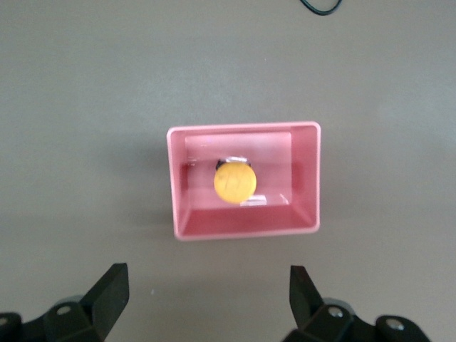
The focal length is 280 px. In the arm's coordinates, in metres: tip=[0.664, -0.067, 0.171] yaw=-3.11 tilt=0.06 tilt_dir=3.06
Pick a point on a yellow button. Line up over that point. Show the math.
Yellow button: pixel (235, 179)
Going straight down, the gripper lands at: (211, 204)
Offset right in the picture ≈ 0.022 m
Offset up in the picture ≈ 0.042 m
Picture right, in the arm's axes = (cos(yaw), sin(yaw)) = (cos(-3.11), sin(-3.11)) = (-1.000, -0.032)
Picture up, in the arm's axes = (-sin(yaw), cos(yaw)) = (0.032, -1.000)
Move = offset right * picture right + offset up * picture up = 0.022 * (-1.000, -0.032) + 0.042 * (0.032, -1.000) = (-0.021, -0.043) m
Target = tip + move = (0.664, -0.067) + (-0.021, -0.043) = (0.643, -0.110) m
Length of the move = sqrt((-0.021)^2 + (-0.043)^2) = 0.048 m
Already lined up (within 0.02 m)? 0.048 >= 0.02, so no
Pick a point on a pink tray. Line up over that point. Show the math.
Pink tray: pixel (282, 151)
Going straight down, the gripper lands at: (211, 204)
Offset right in the picture ≈ 0.086 m
Offset up in the picture ≈ 0.062 m
Picture right, in the arm's axes = (cos(yaw), sin(yaw)) = (cos(-3.11), sin(-3.11)) = (-1.000, -0.032)
Picture up, in the arm's axes = (-sin(yaw), cos(yaw)) = (0.032, -1.000)
Move = offset right * picture right + offset up * picture up = 0.086 * (-1.000, -0.032) + 0.062 * (0.032, -1.000) = (-0.084, -0.065) m
Target = tip + move = (0.664, -0.067) + (-0.084, -0.065) = (0.580, -0.132) m
Length of the move = sqrt((-0.084)^2 + (-0.065)^2) = 0.106 m
Already lined up (within 0.02 m)? 0.106 >= 0.02, so no
